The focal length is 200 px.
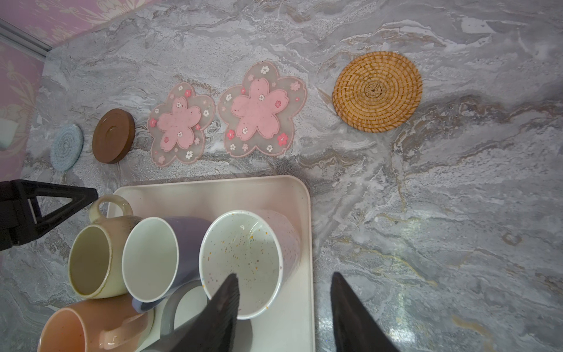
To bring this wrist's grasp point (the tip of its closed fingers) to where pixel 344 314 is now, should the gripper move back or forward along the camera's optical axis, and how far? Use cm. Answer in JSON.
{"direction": "back", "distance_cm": 2.7}

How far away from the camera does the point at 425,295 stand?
8.43 inches

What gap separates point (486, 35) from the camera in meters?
0.237

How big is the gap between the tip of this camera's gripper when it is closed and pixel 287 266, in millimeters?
94

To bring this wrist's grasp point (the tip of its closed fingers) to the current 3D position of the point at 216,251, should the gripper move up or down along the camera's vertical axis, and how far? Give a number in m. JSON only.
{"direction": "down", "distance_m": 0.032}

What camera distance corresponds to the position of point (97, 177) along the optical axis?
415mm

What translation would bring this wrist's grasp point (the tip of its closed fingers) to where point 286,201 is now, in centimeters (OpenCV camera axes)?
(0.6, -1.1, 18.2)

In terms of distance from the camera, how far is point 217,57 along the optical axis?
0.366 meters

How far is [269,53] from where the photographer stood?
33.1 cm

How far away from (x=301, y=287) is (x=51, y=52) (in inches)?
34.78

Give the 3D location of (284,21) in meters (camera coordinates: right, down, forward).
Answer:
(0.003, -0.235, 0.332)

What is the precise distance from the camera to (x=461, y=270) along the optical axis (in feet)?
0.682

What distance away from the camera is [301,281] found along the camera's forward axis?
25.3 centimetres

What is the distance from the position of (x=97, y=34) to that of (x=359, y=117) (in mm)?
679

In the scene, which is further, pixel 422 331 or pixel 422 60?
pixel 422 60

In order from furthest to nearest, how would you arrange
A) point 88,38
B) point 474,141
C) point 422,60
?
point 88,38
point 422,60
point 474,141

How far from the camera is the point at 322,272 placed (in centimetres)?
25.0

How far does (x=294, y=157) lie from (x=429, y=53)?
0.698ft

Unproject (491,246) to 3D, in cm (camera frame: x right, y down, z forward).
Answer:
(21.5, 7.2, 20.4)

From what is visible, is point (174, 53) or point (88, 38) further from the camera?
point (88, 38)

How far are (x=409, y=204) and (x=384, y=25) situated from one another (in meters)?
0.231

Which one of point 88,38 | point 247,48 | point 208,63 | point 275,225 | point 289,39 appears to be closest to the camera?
point 275,225

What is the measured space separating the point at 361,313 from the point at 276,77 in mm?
312

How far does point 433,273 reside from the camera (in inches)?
8.46

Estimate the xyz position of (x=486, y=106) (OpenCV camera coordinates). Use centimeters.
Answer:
(23.1, -6.9, 22.5)

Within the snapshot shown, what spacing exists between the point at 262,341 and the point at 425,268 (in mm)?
215

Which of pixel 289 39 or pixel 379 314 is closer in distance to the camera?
pixel 379 314
